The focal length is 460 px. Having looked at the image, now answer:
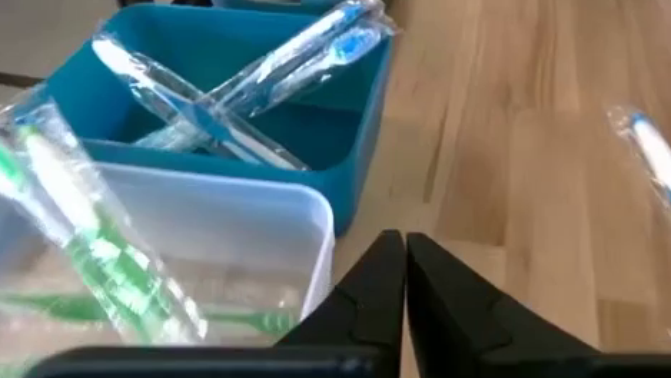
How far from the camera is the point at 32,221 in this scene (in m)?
0.22

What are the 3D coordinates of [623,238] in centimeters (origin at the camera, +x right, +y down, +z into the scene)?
(15.7, 2.7, 24.3)

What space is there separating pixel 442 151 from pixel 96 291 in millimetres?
207

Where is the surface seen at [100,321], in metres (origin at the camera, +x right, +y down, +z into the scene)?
(-0.098, 0.055, 0.199)

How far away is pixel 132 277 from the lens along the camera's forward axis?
19.4 centimetres

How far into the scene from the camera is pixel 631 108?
30.5 centimetres

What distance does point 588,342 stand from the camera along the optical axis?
8.30 inches

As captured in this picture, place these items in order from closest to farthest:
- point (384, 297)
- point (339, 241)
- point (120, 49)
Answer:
point (384, 297) < point (339, 241) < point (120, 49)

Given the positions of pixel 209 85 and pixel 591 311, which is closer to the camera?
pixel 591 311

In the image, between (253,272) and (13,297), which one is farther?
(253,272)

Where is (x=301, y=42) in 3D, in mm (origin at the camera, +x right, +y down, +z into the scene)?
(-20, -85, 269)

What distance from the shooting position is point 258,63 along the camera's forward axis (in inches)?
10.77

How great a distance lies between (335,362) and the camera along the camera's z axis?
3.5 cm

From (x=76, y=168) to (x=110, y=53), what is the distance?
0.350ft

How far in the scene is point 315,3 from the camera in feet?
1.03

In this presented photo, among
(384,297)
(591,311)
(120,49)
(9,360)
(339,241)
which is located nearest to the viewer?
(384,297)

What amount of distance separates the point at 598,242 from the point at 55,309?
26.3cm

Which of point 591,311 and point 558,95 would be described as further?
point 558,95

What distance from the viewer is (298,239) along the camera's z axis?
230mm

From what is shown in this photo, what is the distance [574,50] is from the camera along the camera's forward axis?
35.1cm

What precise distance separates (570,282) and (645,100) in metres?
0.17

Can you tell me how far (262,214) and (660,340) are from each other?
19.5cm

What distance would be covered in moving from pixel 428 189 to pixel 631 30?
0.24 m
